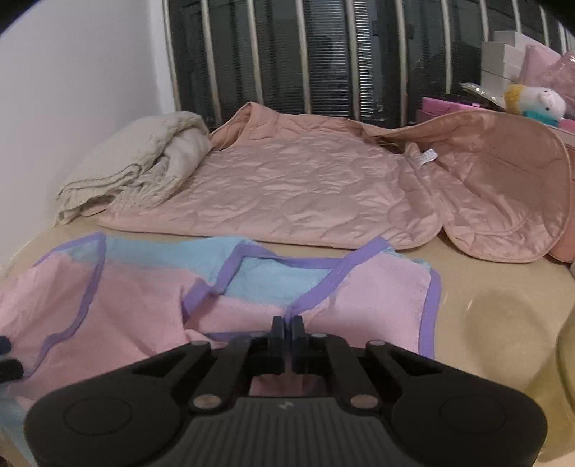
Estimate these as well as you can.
[request] the spot at (501, 364) or the spot at (486, 93) nearer to camera
A) the spot at (501, 364)
B) the spot at (486, 93)
[reply] A
[request] Of the spot at (107, 205) and the spot at (381, 69), which sits deeper in the scene?
A) the spot at (381, 69)
B) the spot at (107, 205)
[reply] A
[request] Camera-to-spot at (396, 157) range?
A) 64.9 in
B) 17.5 in
C) 41.9 in
D) 27.1 in
[reply] B
[request] Give the 3D distance separating the spot at (409, 294) and the spot at (381, 69).
A) 122.6 in
B) 28.9 in
C) 252.7 in
D) 59.5 in
[reply] B
[request] What's the range from the camera to the spot at (337, 247)?
A) 9.6 in
B) 6.5 in
[reply] A
[request] depth of the spot at (409, 294)
A) 4.2 in
B) 1.6 in
C) 2.6 in
D) 6.8 in
[reply] D
[request] Please estimate how far the spot at (396, 157) lies from the spot at (107, 205).
A) 7.9 in
B) 35.5 in
C) 21.5 in
D) 13.0 in
[reply] C
